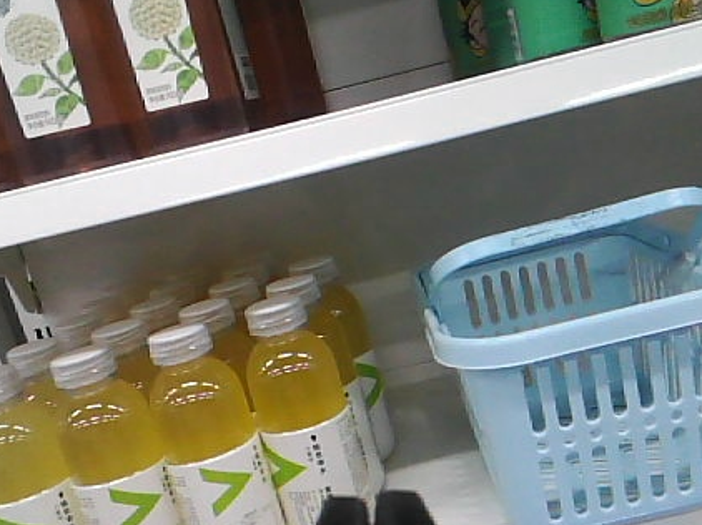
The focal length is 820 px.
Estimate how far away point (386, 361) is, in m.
0.882
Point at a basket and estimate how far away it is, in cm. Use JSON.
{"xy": [606, 431], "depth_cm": 50.3}
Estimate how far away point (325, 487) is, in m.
0.560
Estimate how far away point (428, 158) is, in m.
0.828
